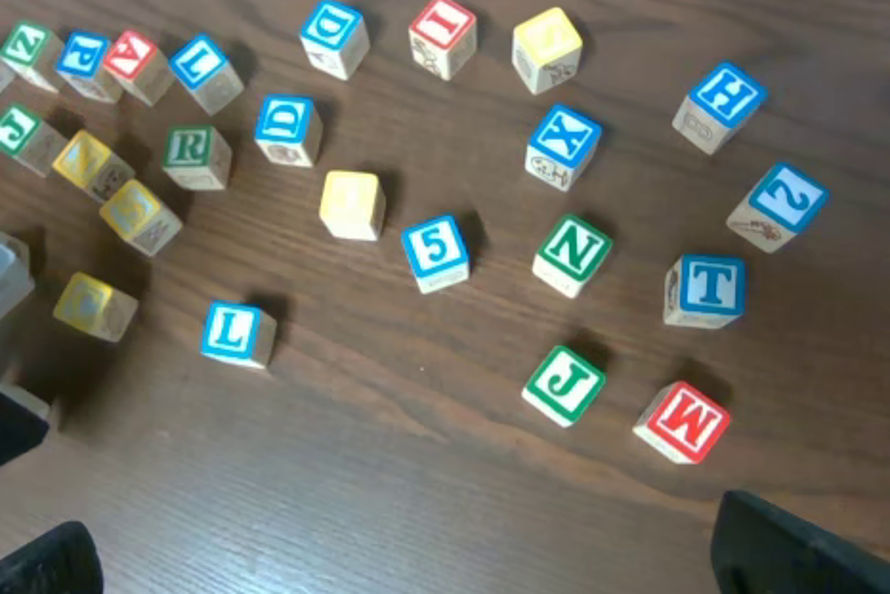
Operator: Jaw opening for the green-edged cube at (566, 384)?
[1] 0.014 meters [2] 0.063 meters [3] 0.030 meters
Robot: 3
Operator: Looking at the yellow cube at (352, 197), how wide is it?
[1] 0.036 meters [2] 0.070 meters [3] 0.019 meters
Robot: 1
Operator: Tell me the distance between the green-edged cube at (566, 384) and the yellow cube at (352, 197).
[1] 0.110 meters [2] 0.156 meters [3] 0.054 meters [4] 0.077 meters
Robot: 2
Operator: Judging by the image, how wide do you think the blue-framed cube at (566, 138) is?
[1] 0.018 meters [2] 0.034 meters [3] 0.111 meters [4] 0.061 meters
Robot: 2
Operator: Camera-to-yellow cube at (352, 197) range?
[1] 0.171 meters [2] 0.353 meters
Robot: 2
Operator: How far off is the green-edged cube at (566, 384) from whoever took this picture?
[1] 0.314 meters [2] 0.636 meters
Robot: 1
